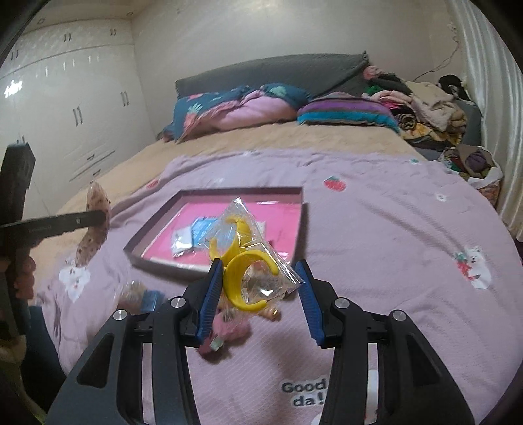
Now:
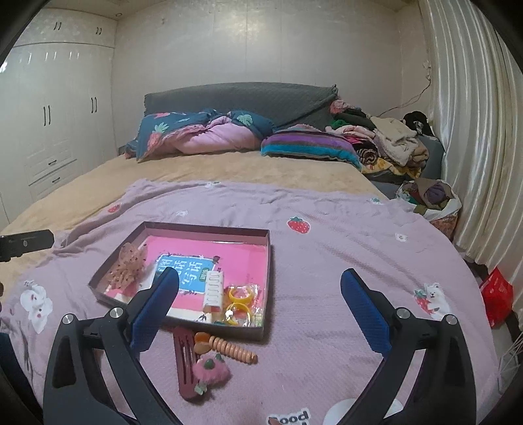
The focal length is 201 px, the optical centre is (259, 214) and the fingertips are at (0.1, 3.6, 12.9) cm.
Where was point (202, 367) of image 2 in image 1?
[221, 320]
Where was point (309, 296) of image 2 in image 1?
[341, 250]
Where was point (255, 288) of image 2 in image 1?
[287, 243]
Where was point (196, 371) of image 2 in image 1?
[215, 326]
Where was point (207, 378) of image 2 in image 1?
[224, 332]
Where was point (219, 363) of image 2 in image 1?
[240, 317]
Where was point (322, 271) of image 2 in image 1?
[356, 226]
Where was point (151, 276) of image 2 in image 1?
[186, 238]
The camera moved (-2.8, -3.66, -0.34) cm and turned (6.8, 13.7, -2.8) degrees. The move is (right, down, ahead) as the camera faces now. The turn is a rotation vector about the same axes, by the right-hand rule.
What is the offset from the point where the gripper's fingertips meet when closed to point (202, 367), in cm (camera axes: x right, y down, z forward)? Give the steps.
Same point in image 1: (221, 320)
Lens distortion: too large to triangulate
Estimated depth: about 16.9 cm
Right of the camera: about -6.4 cm
Down from the camera: about 17.0 cm
From the fingertips = (right, down, depth) - fingertips = (-6.4, 17.0, 16.9) - (0.1, 3.6, 12.9) = (-6.5, 13.4, 4.0) cm
Between the fingers? no
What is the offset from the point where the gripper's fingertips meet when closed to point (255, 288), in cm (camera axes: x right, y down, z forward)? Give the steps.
Same point in image 1: (287, 243)
Lens distortion: too large to triangulate
Estimated depth: about 30.5 cm
Right of the camera: about -0.7 cm
Down from the camera: about 11.7 cm
From the fingertips = (right, down, depth) - fingertips = (-0.7, 11.7, 30.5) - (0.1, 3.6, 12.9) = (-0.8, 8.1, 17.6) cm
Between the fingers? no
